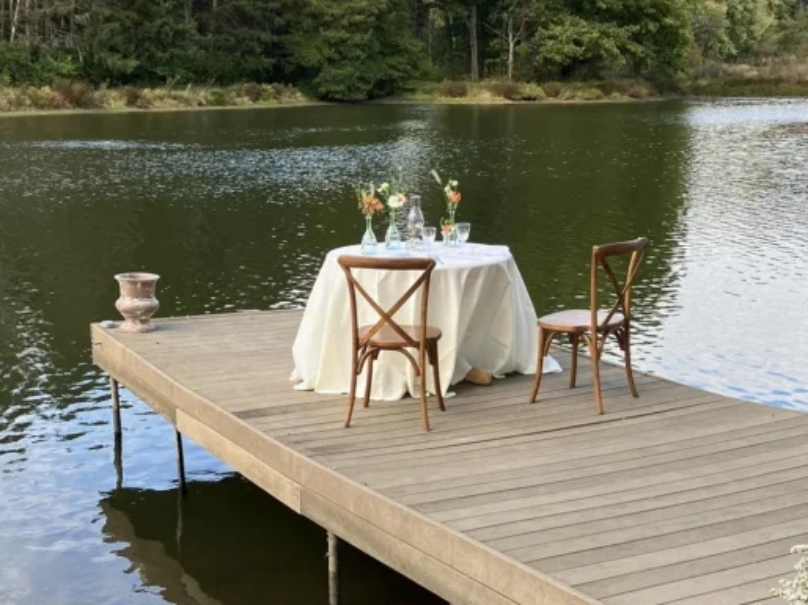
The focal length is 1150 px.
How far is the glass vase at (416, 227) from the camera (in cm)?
700.0
